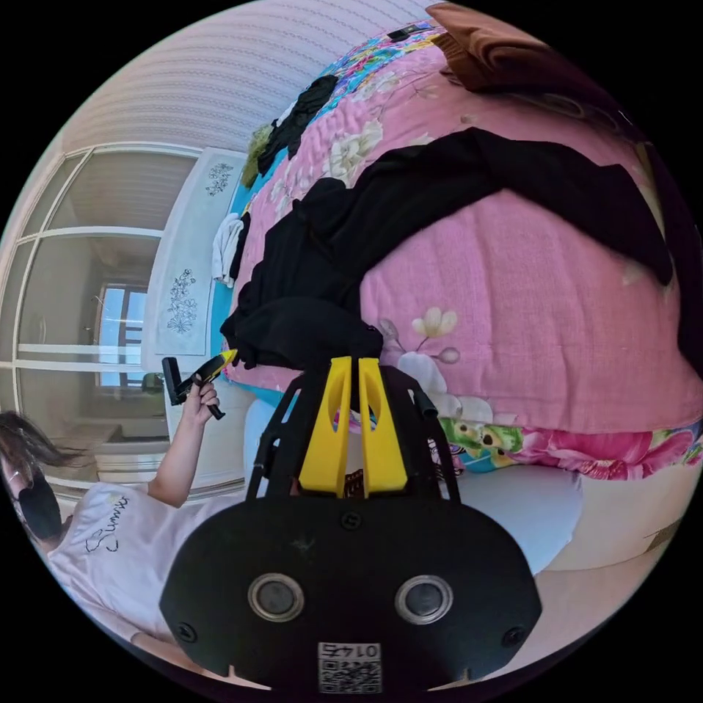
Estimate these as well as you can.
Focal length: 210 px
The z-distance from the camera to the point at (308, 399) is 88 mm.
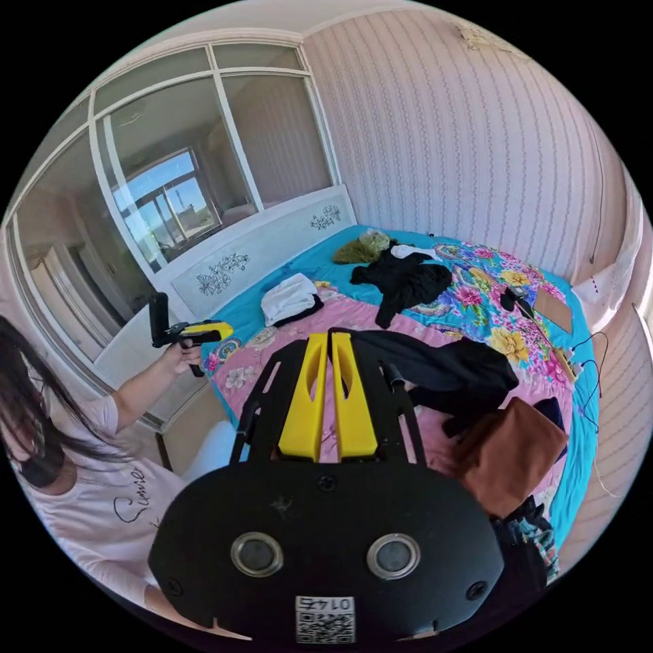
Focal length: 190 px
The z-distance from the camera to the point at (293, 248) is 1380 mm.
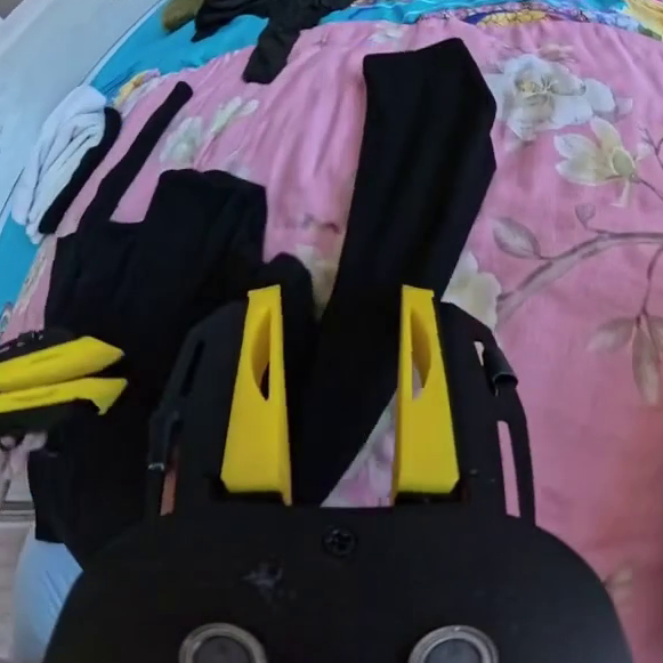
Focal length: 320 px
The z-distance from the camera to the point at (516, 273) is 168 mm.
